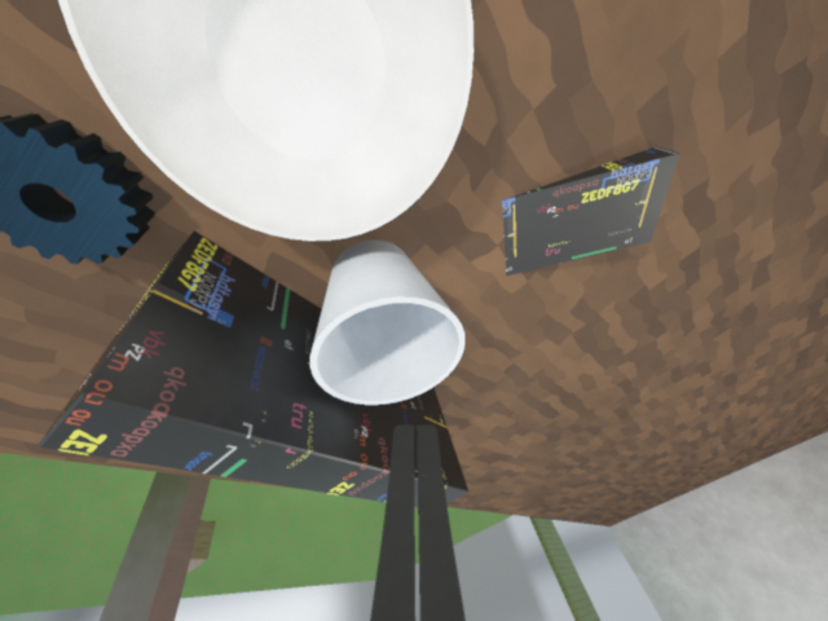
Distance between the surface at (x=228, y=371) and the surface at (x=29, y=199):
11.4 centimeters
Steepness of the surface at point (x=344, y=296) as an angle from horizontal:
81 degrees
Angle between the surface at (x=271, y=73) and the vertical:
90 degrees
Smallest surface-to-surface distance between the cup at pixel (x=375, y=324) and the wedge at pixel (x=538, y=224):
6.9 centimeters
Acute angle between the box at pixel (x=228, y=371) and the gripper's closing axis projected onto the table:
51 degrees
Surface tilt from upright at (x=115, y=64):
37 degrees
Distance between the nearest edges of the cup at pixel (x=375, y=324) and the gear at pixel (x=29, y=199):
9.1 centimeters
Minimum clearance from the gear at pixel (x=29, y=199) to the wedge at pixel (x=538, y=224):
19.6 centimeters
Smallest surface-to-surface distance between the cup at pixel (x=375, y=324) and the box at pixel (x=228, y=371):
0.4 centimeters
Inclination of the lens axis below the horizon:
48 degrees
